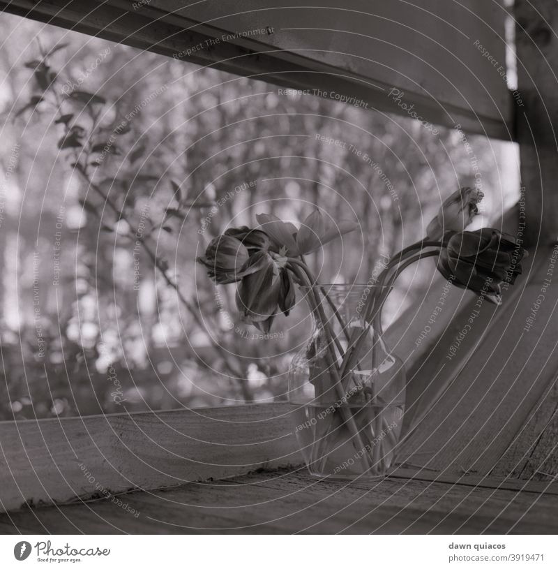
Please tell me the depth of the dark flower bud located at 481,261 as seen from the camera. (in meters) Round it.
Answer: The dark flower bud located at 481,261 sits about 0.82 m away.
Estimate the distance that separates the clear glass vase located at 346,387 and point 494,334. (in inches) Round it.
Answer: That's roughly 8 in.
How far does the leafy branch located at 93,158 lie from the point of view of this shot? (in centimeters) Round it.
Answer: About 114 cm from the camera.
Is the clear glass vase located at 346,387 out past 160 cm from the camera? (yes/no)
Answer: no
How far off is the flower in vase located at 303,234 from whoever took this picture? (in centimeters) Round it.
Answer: About 84 cm.
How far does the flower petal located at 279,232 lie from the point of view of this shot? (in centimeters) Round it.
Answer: Approximately 84 cm.
